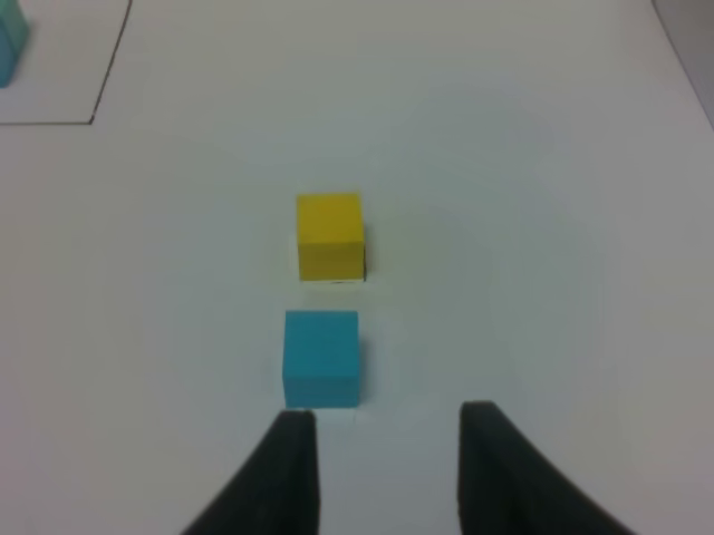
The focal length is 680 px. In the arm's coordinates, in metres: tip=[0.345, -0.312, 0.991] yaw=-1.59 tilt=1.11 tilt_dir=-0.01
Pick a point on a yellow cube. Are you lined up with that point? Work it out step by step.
Yellow cube: at (331, 234)
Going straight down, the gripper lands: below the image
Error right in the image ≈ -0.010 m
Error up in the image ≈ 0.227 m
Image right, in the arm's axes = (cos(yaw), sin(yaw)) = (cos(-1.59), sin(-1.59)) = (-0.019, -1.000)
Image up, in the arm's axes = (-sin(yaw), cos(yaw)) = (1.000, -0.019)
Move = error right × image right + error up × image up = -0.010 × (-0.019, -1.000) + 0.227 × (1.000, -0.019) = (0.227, 0.006) m
Goal = tip + move = (0.345, -0.312) + (0.227, 0.006) = (0.572, -0.306) m
Length of the move = √(0.227² + 0.006²) = 0.227 m
Lined up (within 0.02 m)? 0.227 ≥ 0.02, so no
